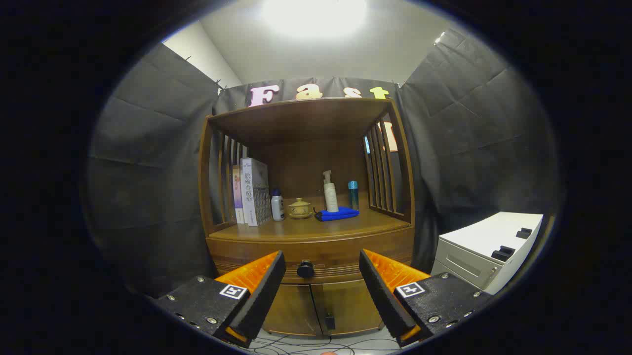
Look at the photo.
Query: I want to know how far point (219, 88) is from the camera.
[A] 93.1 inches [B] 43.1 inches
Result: [B]
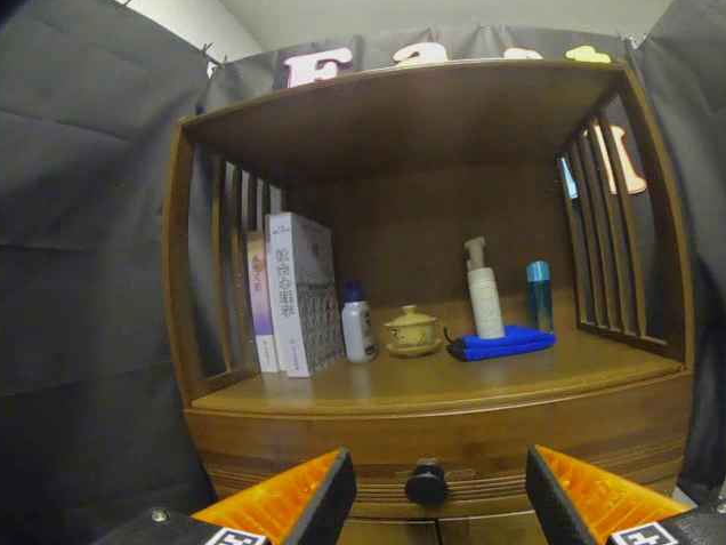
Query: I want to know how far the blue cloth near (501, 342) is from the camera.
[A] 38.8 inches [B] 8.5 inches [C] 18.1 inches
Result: [C]
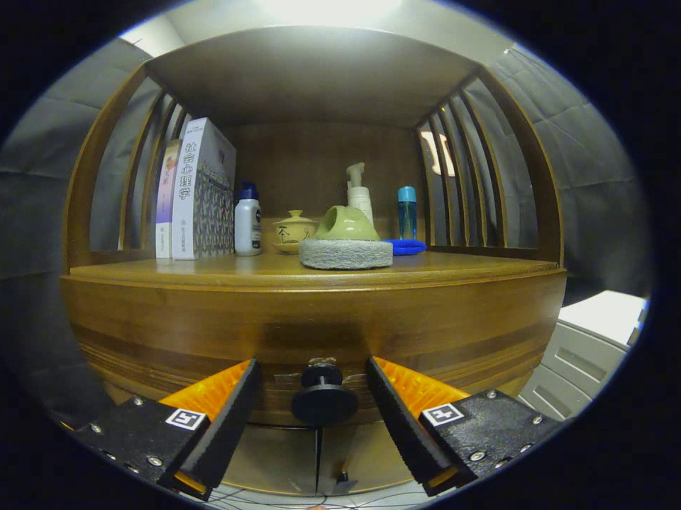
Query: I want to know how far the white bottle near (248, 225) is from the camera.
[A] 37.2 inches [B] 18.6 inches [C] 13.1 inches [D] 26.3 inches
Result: [C]
